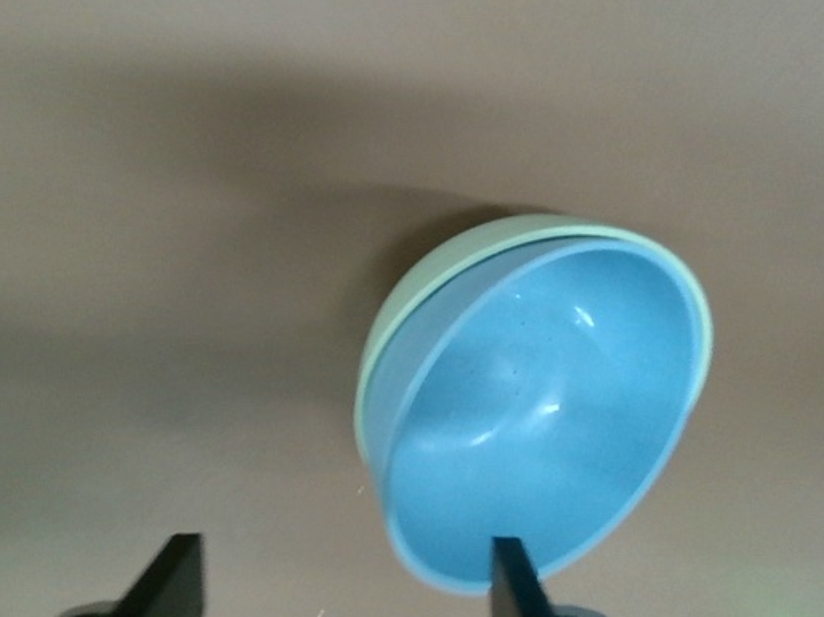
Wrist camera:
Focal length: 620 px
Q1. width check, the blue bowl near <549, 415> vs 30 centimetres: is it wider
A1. no

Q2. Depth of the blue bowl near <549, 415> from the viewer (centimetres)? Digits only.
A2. 26.9

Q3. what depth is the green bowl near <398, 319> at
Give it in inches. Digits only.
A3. 8.6

